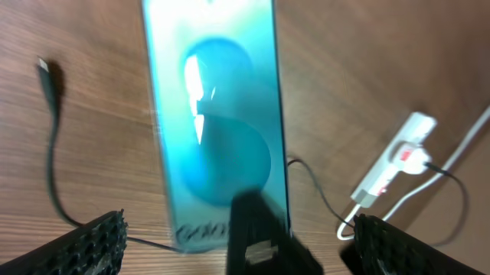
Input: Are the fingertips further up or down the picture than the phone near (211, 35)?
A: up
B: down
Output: B
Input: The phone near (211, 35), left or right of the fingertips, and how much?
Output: 17 millimeters left
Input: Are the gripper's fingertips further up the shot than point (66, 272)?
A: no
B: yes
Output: B
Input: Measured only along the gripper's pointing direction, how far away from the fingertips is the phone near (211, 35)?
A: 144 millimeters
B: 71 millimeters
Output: B
